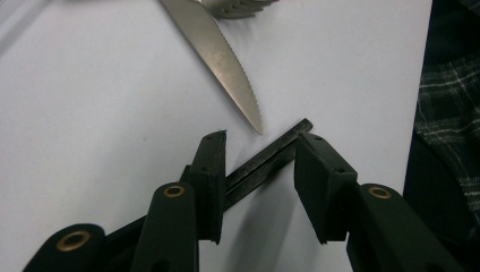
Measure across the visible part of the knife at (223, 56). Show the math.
Actual span ≈ 1.6 cm
Endpoints: (209, 67), (231, 51)
Span in the image = √((231 - 209)² + (67 - 51)²) = 27 px
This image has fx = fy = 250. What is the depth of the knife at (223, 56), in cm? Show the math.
Distance = focal length × actual span / span in the image = 250 × 1.6 / 27 = 14.8 cm
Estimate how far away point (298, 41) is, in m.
0.148
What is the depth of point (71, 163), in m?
0.125
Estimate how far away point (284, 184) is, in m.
0.118
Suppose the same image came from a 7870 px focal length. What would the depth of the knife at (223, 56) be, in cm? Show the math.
Distance = focal length × actual span / span in the image = 7870 × 1.6 / 27 = 466.4 cm
